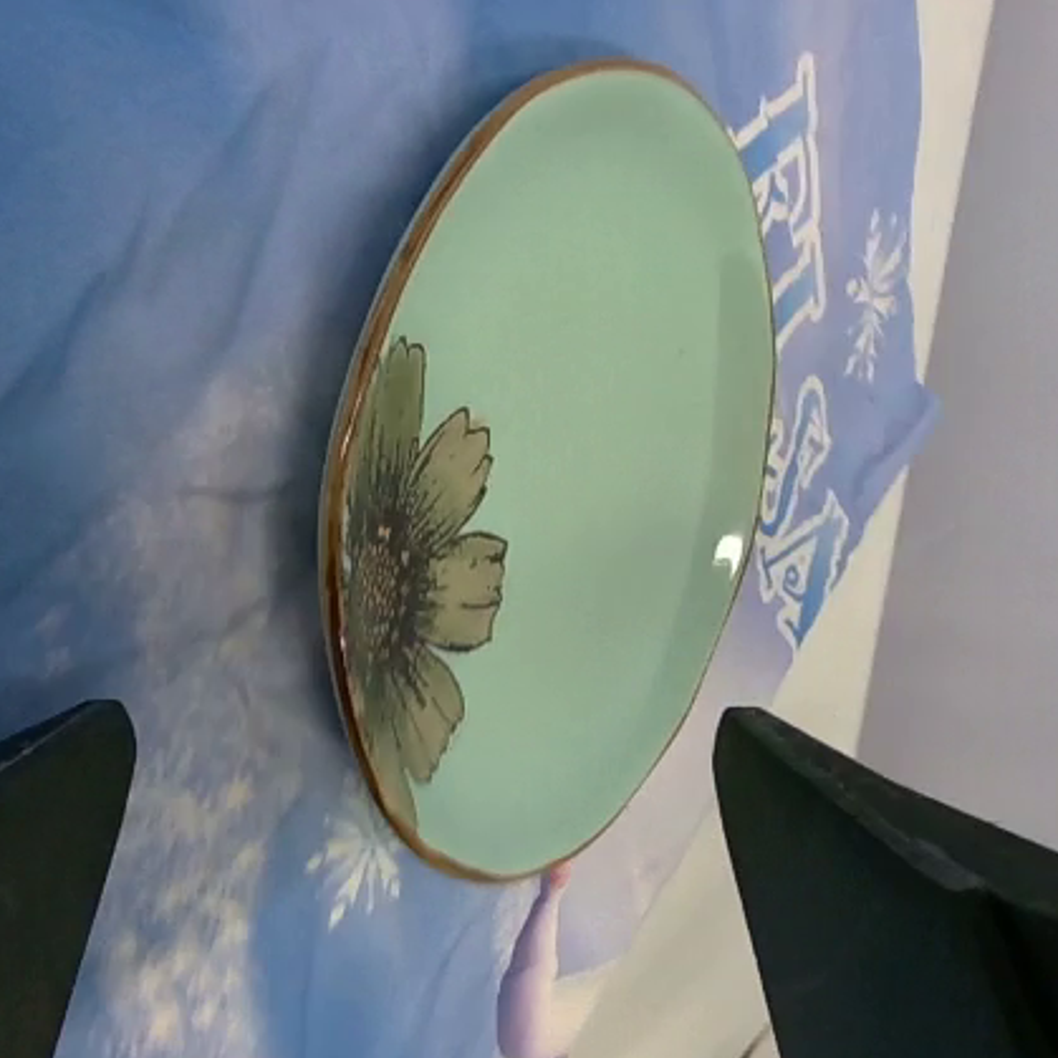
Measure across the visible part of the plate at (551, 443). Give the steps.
Physical size ≈ 18.9 cm
Edge pixels: (465, 875), (628, 61)
Size in pixels = √((628 - 465)² + (875 - 61)²) = 830 px
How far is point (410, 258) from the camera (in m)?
0.173
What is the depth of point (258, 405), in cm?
17.6
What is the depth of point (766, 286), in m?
0.300
